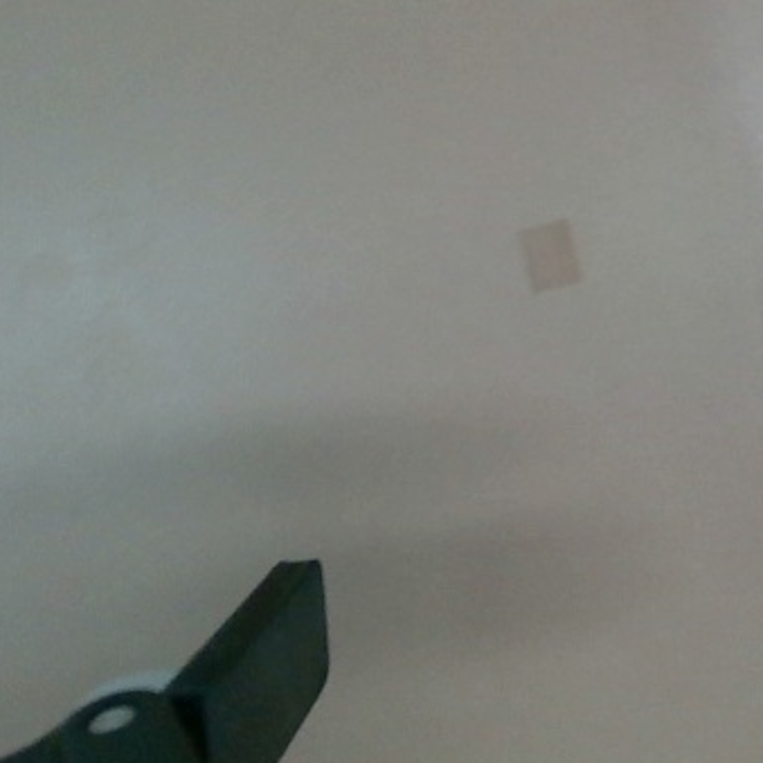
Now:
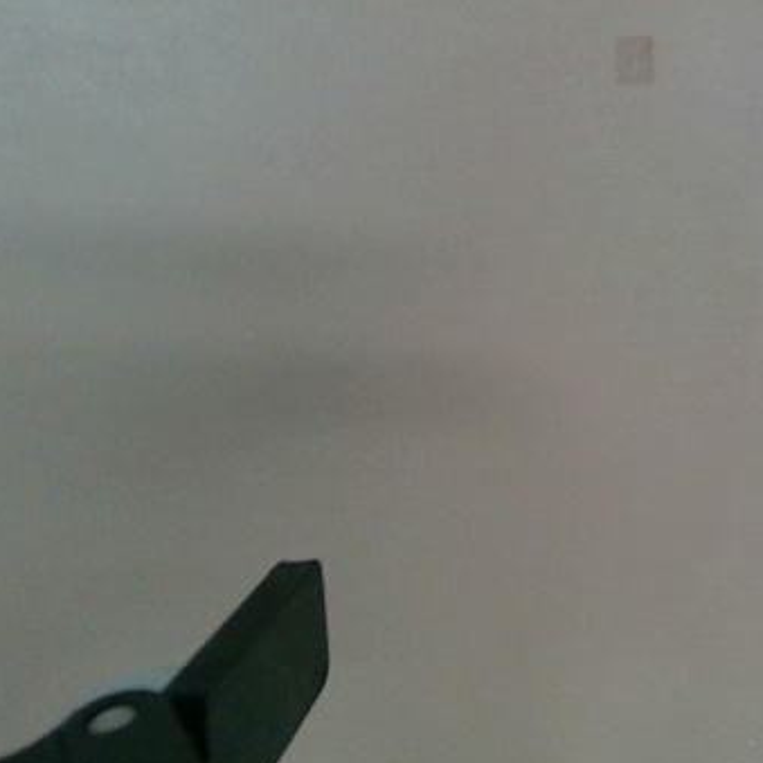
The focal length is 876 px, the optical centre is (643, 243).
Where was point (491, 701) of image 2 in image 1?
out of view
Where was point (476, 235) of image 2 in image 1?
[384, 545]
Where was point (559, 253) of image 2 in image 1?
[505, 543]
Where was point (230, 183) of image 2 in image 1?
[26, 553]
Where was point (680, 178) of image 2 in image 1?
[650, 400]
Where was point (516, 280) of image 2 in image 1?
[454, 595]
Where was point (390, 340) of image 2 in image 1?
hidden
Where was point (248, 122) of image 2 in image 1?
[39, 462]
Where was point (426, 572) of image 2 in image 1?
out of view
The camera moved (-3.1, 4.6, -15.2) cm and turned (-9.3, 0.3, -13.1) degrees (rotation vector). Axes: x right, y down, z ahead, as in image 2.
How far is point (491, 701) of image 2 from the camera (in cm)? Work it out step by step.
Same point in image 1: out of view, so can't triangulate
Depth ~ 59.5 cm
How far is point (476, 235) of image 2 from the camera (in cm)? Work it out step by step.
Same point in image 1: (384, 545)
Lens distortion: small
With the camera's turn undone = (384, 545) rotated by (9.3, -0.3, 13.1) degrees = (345, 331)
Disparity in x = 345 - 476 = -131 px
Pixels from centre = 345 - 643 = -298 px
Depth = (focal length * move right - pixels from centre * move ahead) / disparity = (876 * (-3.1) - (-298) * (-15.2)) / (-131) = (-2715.6 - 4529.6) / (-131) = -7245.2 / (-131) = 55.3 cm
